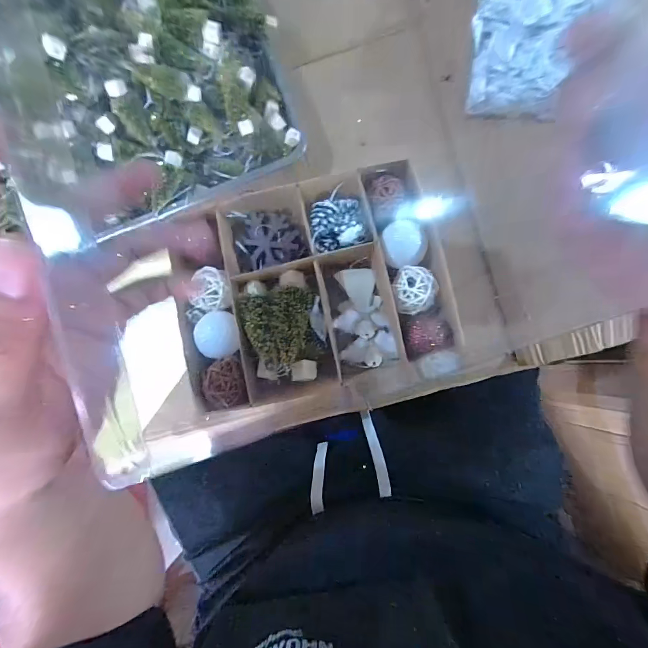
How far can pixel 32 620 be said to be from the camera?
21.8 centimetres

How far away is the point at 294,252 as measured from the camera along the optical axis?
11.60 inches

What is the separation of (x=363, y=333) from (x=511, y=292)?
9.95 inches

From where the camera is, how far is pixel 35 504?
0.557 feet

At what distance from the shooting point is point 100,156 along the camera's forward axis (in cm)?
42.6

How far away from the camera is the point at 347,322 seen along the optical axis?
0.926 ft

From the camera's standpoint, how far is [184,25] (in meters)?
0.39

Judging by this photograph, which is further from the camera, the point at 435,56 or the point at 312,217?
the point at 435,56

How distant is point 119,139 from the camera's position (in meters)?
0.42

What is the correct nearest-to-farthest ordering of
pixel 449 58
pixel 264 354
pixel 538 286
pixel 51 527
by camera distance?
1. pixel 51 527
2. pixel 264 354
3. pixel 538 286
4. pixel 449 58

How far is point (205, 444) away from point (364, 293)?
32.7cm

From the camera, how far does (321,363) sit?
0.919ft

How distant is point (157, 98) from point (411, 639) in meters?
0.61

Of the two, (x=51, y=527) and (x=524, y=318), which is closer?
(x=51, y=527)

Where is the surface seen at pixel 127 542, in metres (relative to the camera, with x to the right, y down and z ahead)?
(-0.139, 0.155, 0.246)

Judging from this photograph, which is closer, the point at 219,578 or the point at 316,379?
the point at 316,379

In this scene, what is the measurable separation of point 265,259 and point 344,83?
0.36m

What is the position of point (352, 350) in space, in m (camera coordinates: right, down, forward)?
(0.023, 0.022, 0.286)

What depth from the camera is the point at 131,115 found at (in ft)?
1.35

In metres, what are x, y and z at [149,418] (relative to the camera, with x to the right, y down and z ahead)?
(-0.238, 0.129, 0.472)

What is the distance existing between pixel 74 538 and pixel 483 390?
44.0 centimetres

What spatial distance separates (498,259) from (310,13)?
45.1cm

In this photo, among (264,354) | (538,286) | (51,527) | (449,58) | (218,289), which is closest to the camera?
(51,527)
